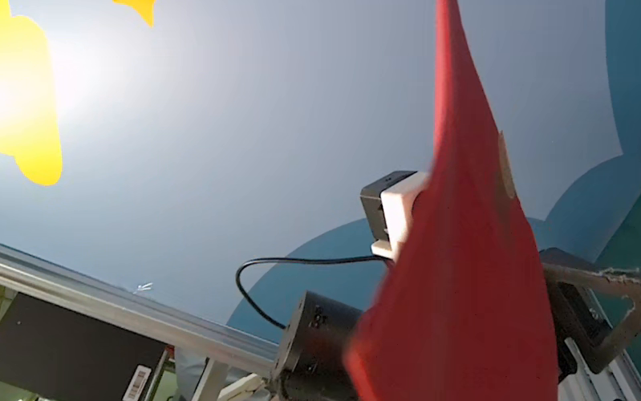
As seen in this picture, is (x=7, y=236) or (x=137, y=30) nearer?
(x=137, y=30)

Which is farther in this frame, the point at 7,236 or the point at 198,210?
the point at 7,236

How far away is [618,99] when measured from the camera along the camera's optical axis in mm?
595

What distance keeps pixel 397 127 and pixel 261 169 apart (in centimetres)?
18.1

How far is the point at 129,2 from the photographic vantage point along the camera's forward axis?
0.637 m

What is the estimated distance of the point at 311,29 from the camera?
0.617 m

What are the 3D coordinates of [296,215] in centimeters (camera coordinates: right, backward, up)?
(-2.5, -72.6, -1.5)

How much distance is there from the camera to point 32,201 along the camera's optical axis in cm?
77.7

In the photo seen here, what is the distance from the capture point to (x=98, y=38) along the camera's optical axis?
66.2 cm

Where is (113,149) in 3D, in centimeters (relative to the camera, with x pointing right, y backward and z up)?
(-24.9, -72.4, 6.2)

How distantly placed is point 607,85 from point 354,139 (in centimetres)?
31.1

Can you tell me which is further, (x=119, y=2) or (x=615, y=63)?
(x=119, y=2)

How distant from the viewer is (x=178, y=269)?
793 millimetres

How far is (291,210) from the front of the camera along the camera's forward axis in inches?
28.50

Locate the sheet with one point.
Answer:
(461, 305)

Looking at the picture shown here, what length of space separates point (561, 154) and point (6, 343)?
834mm

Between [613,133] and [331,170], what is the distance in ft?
1.158

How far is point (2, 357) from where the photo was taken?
35.02 inches
